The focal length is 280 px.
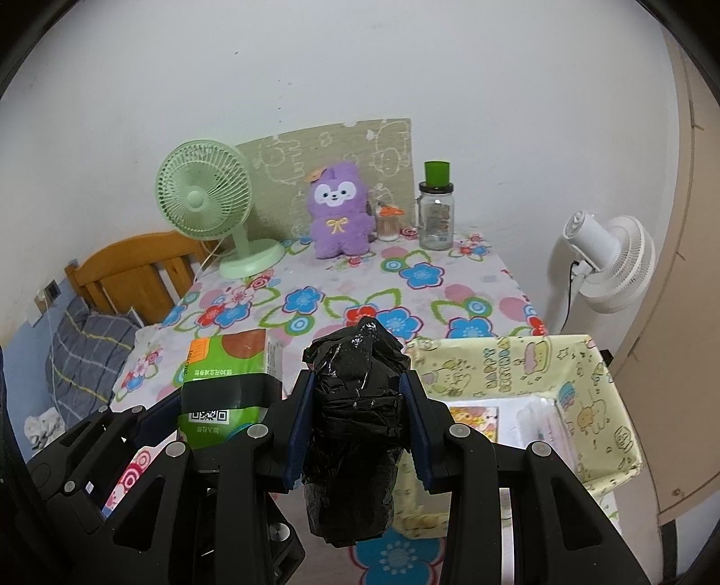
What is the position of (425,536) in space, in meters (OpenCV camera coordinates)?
(0.039, 0.131, 0.117)

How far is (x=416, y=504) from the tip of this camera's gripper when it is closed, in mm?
88

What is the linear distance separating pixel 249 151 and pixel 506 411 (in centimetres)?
73.6

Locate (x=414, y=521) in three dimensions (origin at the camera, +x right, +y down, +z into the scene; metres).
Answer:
(0.032, 0.121, 0.121)

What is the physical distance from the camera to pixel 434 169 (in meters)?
0.475

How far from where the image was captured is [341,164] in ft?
1.930

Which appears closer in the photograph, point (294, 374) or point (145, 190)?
point (294, 374)

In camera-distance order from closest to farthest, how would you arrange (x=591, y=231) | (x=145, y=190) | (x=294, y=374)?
(x=294, y=374)
(x=591, y=231)
(x=145, y=190)

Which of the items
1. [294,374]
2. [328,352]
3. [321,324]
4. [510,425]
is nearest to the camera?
[328,352]

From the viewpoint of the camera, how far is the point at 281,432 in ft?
0.253

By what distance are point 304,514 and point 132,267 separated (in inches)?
38.78

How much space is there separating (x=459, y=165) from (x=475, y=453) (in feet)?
2.224

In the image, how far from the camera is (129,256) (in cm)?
71.2

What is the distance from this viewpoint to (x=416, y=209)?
0.658m

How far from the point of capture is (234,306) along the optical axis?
0.495m

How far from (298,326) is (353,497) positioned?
1.147 ft

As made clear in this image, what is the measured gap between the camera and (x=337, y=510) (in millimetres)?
91

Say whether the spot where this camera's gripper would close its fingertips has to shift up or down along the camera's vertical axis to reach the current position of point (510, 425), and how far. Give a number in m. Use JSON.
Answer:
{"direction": "down", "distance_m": 0.086}

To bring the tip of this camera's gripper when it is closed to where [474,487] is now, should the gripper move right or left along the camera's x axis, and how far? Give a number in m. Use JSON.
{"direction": "right", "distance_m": 0.027}

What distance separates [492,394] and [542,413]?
6.9 centimetres

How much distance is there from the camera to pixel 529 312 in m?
0.384

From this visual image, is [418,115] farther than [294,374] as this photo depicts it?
Yes

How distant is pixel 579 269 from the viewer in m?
0.547

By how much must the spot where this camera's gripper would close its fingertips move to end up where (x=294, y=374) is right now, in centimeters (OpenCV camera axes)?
(-8.3, 4.9, 22.2)

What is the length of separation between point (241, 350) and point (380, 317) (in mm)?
302

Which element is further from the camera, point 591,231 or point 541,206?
point 541,206

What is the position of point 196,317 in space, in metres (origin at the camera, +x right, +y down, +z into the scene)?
(-0.320, 0.018, 0.485)
